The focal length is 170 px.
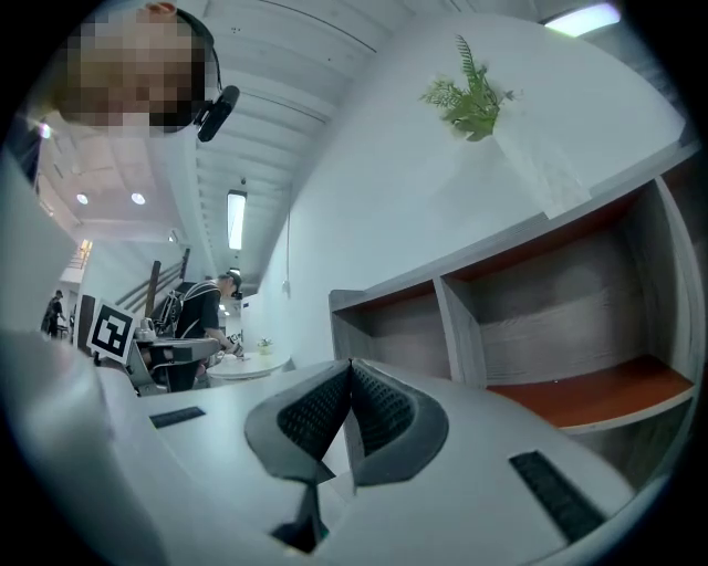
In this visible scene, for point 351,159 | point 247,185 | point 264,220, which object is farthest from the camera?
point 264,220

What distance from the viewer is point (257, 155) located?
1291 mm

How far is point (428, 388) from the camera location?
2.74 inches

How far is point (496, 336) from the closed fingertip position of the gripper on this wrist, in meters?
0.293

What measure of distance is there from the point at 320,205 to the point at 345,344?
0.815 meters

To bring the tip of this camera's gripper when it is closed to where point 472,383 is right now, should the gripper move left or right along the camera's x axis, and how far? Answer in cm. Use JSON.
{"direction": "right", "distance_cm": 18.2}

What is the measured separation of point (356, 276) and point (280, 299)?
4.120ft

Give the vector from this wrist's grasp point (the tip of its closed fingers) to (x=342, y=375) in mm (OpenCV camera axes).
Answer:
(0, 5, -12)

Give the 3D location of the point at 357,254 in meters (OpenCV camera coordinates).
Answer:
(0.012, -0.094, 0.600)

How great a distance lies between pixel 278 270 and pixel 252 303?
2201mm

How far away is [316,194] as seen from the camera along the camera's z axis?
3.275ft

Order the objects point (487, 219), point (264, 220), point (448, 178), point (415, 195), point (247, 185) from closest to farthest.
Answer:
point (487, 219) → point (448, 178) → point (415, 195) → point (247, 185) → point (264, 220)

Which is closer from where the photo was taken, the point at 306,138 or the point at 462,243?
the point at 462,243

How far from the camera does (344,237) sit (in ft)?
2.240

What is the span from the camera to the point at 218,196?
1.610m

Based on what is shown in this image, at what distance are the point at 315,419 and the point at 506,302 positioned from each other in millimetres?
326

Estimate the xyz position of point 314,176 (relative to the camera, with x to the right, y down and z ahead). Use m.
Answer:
(-0.285, -0.752, 1.072)

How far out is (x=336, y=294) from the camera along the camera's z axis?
1.563 ft

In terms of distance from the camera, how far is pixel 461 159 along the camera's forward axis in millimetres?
296

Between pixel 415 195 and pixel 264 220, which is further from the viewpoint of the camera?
pixel 264 220

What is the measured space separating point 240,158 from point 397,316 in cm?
202.1

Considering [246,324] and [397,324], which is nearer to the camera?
[397,324]

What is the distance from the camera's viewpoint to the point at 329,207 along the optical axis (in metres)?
0.827

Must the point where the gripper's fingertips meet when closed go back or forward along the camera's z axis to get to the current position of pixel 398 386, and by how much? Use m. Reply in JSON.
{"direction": "back", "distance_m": 0.033}

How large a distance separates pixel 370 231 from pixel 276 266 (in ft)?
5.436

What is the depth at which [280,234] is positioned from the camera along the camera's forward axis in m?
1.829

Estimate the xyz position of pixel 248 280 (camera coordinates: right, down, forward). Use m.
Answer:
(-2.571, -0.010, 3.659)
